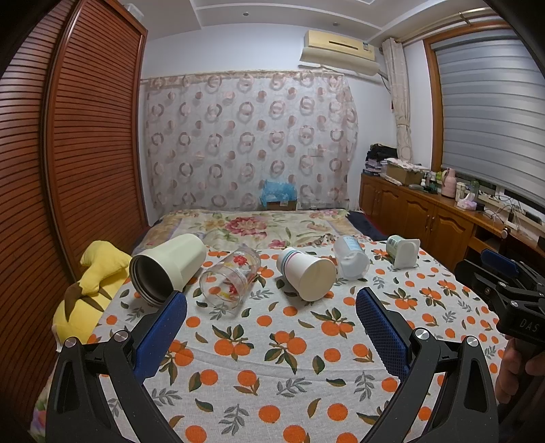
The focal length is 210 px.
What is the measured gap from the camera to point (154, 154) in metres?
1.893

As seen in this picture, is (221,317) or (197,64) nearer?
(221,317)

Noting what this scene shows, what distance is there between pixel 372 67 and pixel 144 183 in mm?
2877

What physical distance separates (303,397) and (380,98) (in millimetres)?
2786

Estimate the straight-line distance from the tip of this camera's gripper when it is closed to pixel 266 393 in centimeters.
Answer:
13.8

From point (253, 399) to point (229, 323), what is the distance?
119mm

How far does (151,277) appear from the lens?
30.5 centimetres

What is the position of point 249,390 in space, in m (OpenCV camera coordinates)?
(-0.024, 0.165, 0.172)

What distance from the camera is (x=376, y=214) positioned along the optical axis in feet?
6.641

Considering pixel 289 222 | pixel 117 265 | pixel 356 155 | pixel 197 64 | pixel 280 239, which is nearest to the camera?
pixel 117 265

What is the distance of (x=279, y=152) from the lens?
2088 mm

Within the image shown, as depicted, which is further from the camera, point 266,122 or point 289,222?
point 266,122

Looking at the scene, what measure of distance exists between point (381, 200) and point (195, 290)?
81.14 inches

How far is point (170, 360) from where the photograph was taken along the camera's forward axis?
0.196 meters

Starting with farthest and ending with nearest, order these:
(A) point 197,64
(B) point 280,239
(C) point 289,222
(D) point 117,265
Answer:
(A) point 197,64
(C) point 289,222
(B) point 280,239
(D) point 117,265

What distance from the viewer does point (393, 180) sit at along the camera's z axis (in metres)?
1.689

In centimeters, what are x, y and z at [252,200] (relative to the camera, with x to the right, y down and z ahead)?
(-21.4, -34.1, 224.2)

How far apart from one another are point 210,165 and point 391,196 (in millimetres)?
1832

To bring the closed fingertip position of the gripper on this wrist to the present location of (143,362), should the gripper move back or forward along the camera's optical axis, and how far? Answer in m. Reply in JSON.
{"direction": "back", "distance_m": 0.073}

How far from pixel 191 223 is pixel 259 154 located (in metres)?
1.152

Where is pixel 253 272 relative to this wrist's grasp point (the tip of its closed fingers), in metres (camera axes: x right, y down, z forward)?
(-0.030, 0.029, 0.197)

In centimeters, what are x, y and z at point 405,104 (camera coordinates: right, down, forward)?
(141.5, -135.6, 158.8)

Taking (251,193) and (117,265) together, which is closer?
(117,265)

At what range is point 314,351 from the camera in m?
0.221

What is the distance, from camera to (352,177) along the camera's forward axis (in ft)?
7.396

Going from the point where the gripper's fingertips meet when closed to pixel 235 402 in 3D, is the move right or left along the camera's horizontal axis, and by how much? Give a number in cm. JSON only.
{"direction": "left", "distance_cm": 3.7}

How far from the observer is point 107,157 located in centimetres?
76.1
